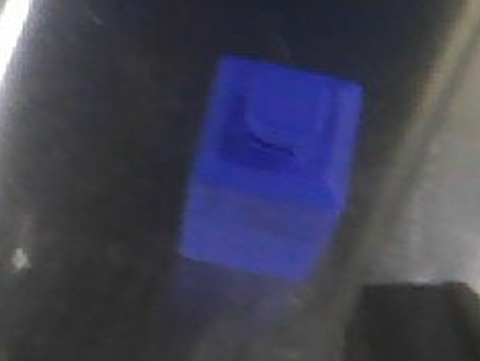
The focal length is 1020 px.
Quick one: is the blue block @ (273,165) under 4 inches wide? Yes.
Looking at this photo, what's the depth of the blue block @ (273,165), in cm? Around 31.0 centimetres.
